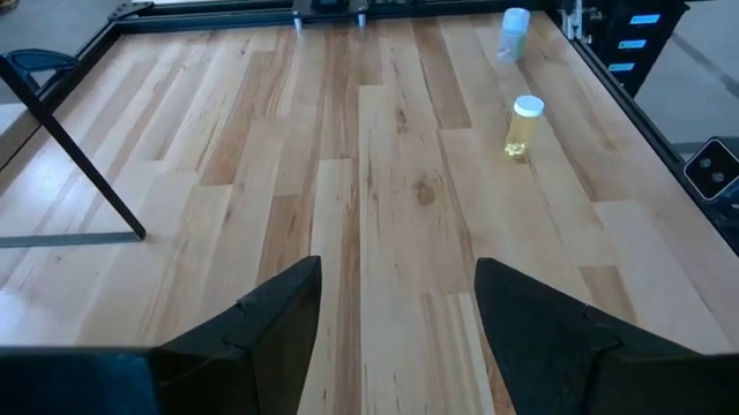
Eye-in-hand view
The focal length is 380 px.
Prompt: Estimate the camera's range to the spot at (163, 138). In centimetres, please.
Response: 45 centimetres

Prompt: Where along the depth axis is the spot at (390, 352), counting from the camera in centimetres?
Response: 27 centimetres

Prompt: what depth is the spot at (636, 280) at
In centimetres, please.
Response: 30 centimetres

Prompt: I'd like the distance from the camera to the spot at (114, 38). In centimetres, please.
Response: 63 centimetres

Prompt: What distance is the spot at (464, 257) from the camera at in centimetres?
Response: 32 centimetres

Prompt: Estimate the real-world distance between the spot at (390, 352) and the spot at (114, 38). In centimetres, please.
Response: 69 centimetres

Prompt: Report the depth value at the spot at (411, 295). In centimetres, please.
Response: 30 centimetres

